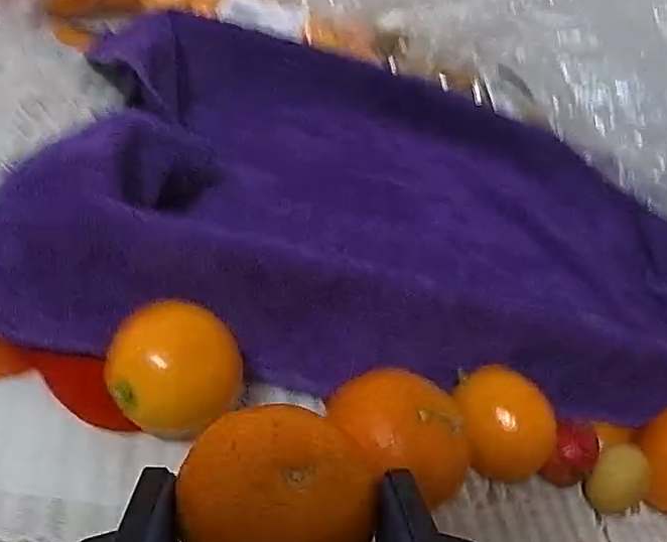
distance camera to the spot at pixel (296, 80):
33.7 centimeters
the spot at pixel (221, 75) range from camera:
31.7 centimeters
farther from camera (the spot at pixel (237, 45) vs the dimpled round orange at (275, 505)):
The spot at pixel (237, 45)
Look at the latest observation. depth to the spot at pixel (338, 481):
10.4 centimeters
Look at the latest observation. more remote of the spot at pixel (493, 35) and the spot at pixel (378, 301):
The spot at pixel (493, 35)
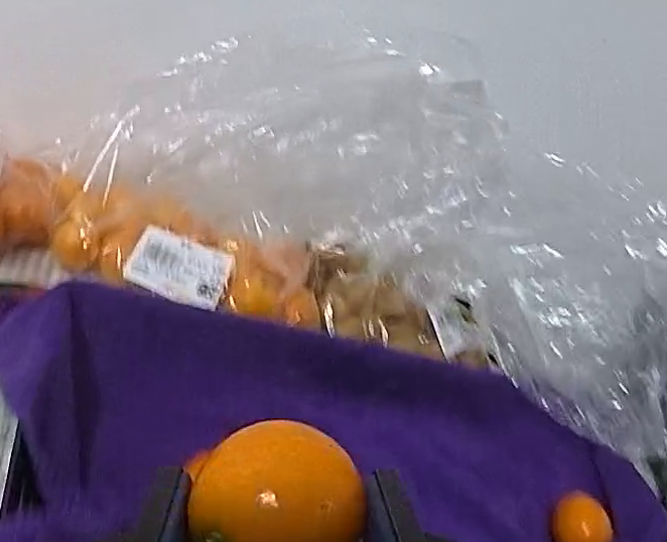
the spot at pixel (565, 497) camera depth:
30.7 centimeters
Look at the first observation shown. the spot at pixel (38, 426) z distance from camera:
14.0 centimeters
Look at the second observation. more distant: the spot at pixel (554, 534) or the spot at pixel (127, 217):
The spot at pixel (127, 217)
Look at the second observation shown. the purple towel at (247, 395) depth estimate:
30.2 centimeters
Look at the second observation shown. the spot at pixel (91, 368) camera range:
26.0 centimeters
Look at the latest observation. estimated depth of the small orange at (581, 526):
28.2 centimeters
